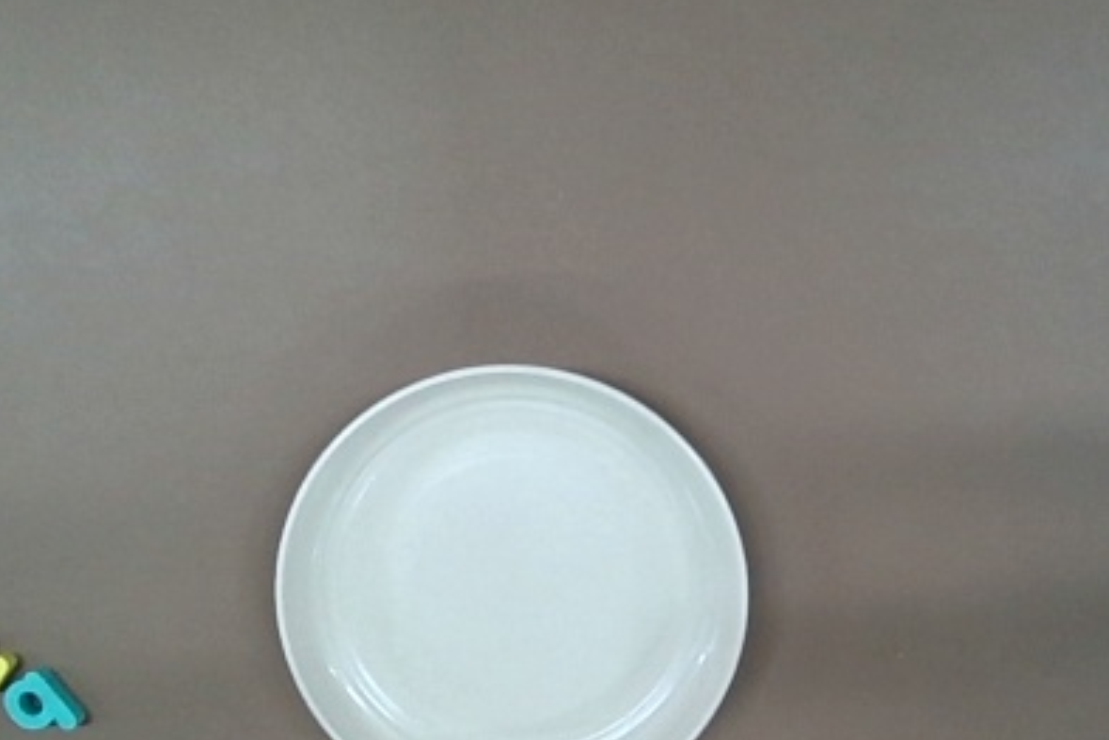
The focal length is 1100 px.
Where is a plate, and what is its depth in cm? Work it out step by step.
Position in the image: (509, 571)
Edge pixels: (277, 591), (746, 591)
Span in pixels = 746 - 277 = 469 px
Real span ≈ 19.8 cm
Distance = focal length · real span / span in pixels = 1100 · 19.8 / 469 = 46.4 cm
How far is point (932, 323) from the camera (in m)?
0.46
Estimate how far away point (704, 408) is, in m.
0.47
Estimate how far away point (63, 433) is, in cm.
47.5
